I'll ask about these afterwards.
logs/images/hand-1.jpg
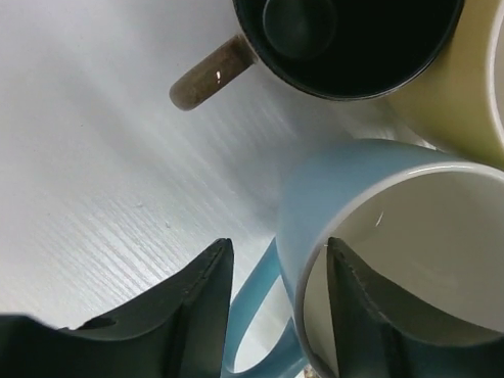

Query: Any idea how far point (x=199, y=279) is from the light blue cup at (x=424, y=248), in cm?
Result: 10.4 cm
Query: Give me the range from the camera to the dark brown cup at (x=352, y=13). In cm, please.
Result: 17.5 cm
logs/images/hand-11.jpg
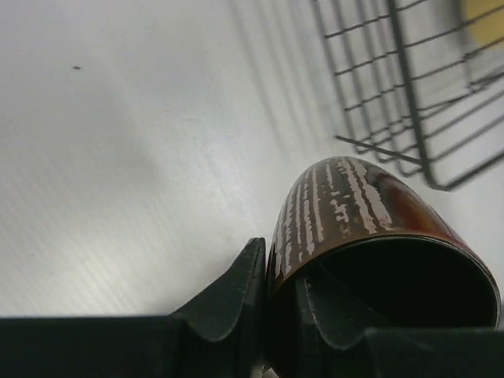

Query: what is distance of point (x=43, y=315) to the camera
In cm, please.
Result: 26.8 cm
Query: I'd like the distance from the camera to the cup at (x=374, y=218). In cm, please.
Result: 10.5 cm
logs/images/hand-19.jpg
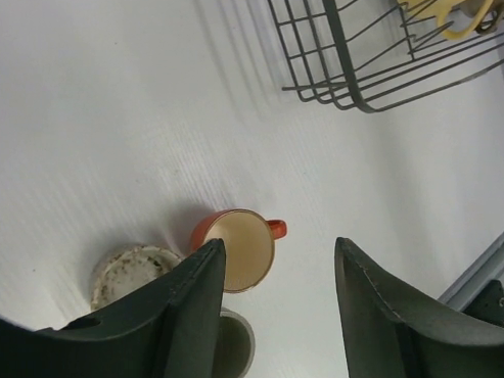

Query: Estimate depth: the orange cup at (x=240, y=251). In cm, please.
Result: 31.4 cm
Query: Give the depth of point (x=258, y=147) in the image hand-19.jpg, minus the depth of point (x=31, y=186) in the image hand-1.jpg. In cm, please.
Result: 17.5 cm
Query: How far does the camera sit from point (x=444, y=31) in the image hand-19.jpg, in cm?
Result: 44.1 cm
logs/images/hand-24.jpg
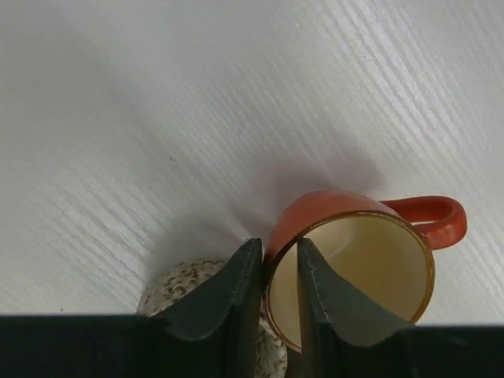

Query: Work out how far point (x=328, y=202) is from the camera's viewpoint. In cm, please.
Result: 16.1 cm
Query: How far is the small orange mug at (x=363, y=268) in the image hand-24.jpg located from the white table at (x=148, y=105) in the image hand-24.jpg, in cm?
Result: 11.4 cm
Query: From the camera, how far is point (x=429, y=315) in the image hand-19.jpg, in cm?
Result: 7.5 cm
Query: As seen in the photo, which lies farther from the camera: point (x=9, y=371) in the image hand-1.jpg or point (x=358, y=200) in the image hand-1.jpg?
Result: Point (x=358, y=200) in the image hand-1.jpg
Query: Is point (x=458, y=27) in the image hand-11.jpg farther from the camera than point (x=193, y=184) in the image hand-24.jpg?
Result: Yes
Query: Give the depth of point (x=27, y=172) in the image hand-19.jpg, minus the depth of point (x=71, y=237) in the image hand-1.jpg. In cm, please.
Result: 7.6 cm
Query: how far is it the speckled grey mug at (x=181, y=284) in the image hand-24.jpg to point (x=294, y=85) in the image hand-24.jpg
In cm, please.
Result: 9.8 cm
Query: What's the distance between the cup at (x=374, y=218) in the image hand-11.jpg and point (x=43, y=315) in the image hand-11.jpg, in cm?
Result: 24.7 cm
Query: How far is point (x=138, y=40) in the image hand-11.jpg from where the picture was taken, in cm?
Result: 27.9 cm
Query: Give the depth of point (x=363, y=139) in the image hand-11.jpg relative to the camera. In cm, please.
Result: 38.4 cm
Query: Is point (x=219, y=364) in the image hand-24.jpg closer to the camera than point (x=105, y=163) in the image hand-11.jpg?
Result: Yes
